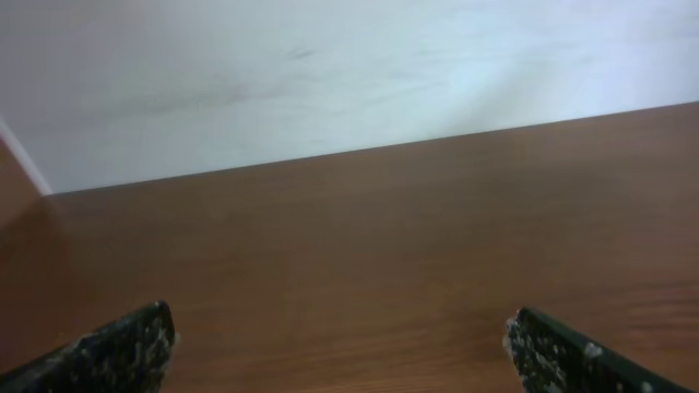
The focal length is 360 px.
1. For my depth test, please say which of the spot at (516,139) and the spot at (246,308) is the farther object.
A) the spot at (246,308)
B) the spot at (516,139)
B)
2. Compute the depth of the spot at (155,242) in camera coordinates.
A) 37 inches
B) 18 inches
B)
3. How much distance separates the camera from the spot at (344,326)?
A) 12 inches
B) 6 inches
A)
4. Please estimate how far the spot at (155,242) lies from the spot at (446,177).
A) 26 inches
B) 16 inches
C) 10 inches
B)
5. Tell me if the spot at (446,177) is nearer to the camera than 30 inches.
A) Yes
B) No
A)
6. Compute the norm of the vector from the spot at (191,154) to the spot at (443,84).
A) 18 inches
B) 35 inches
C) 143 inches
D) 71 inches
A)
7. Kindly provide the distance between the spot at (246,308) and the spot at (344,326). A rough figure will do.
4 inches
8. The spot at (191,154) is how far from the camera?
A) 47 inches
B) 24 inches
B)
